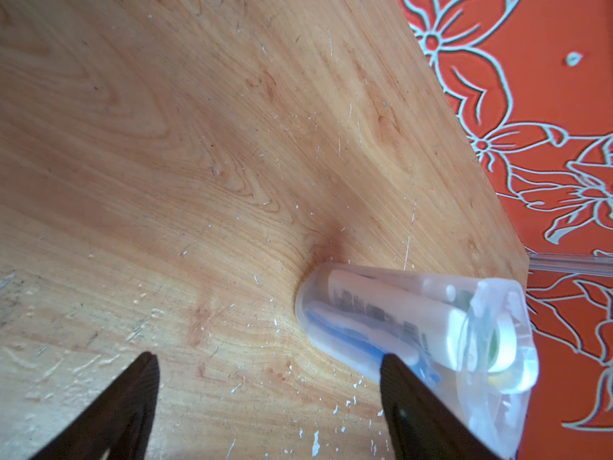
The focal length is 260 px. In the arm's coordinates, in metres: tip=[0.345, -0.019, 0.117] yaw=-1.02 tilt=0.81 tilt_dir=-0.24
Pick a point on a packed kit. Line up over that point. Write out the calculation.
Packed kit: pixel (393, 314)
Going straight down, the gripper lands at: (185, 308)
Offset right in the picture ≈ 0.103 m
Offset up in the picture ≈ -0.002 m
Picture right, in the arm's axes = (cos(yaw), sin(yaw)) = (cos(-1.02), sin(-1.02)) = (0.523, -0.852)
Picture up, in the arm's axes = (-sin(yaw), cos(yaw)) = (0.852, 0.523)
Move = offset right × picture right + offset up × picture up = 0.103 × (0.523, -0.852) + (-0.002) × (0.852, 0.523) = (0.052, -0.089) m
New position = tip + move = (0.345, -0.019) + (0.052, -0.089) = (0.397, -0.108) m
Distance to move = √(0.052² + (-0.089)²) = 0.103 m
Lined up before the move (within 0.02 m)? 0.103 ≥ 0.02, so no
